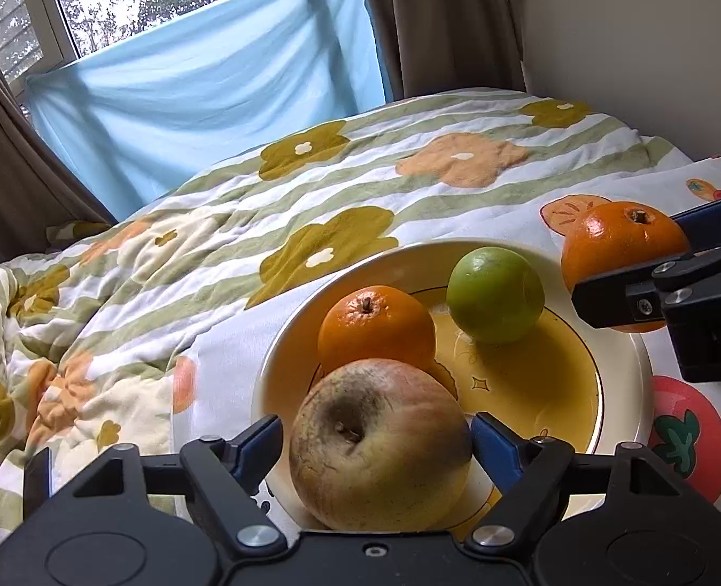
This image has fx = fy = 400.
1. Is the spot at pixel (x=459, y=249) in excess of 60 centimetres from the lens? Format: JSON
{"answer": false}
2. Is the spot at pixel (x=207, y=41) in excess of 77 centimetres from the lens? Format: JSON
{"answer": true}
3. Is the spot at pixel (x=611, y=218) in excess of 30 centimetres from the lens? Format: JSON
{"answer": false}
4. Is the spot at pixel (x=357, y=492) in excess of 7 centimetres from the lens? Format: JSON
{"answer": true}
